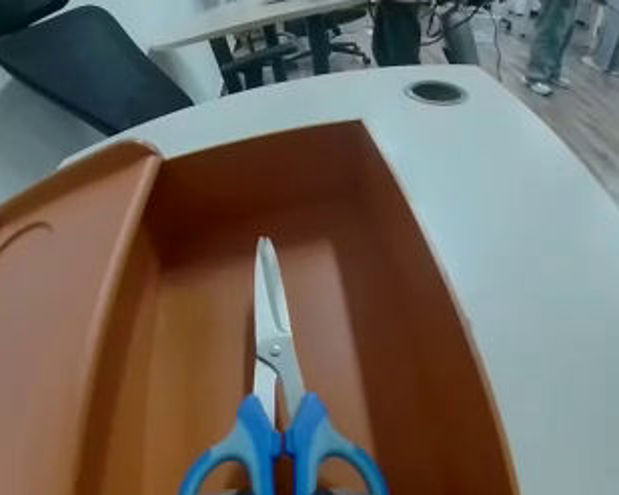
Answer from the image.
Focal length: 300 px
Point (481, 403) and point (159, 487): which of them is farther from the lens?
Answer:
point (159, 487)
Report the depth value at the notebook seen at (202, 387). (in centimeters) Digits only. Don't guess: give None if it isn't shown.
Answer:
None
hey which is further back, point (293, 157) or the blue-handled scissors seen at (271, 367)
Don't guess: give None if it isn't shown.
Answer:
point (293, 157)
Point to an orange container, then give the depth in centimeters. Don't guess: give None if it isn't shown.
Answer:
(43, 367), 8.2 cm
